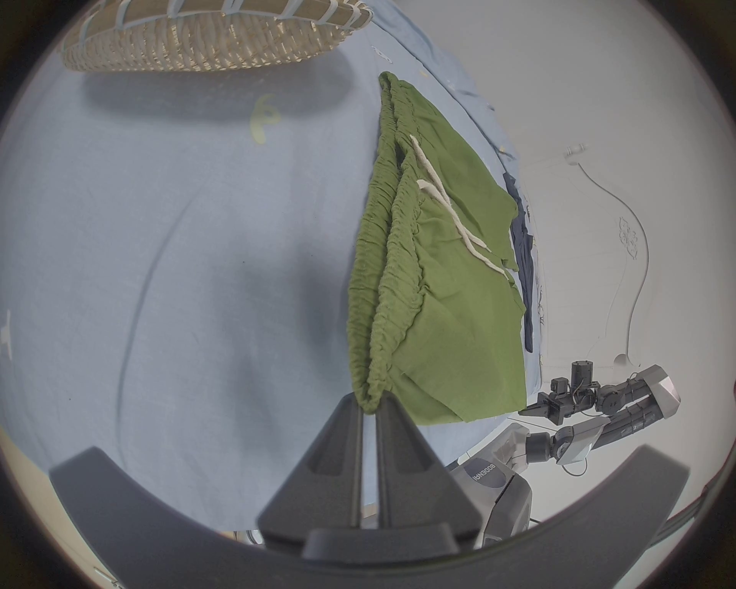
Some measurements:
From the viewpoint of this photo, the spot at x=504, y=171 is 67.9 centimeters away.
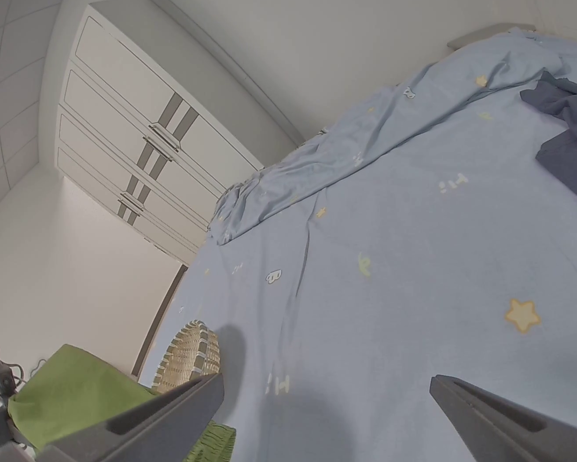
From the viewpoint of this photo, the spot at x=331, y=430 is 19.7 centimeters away.
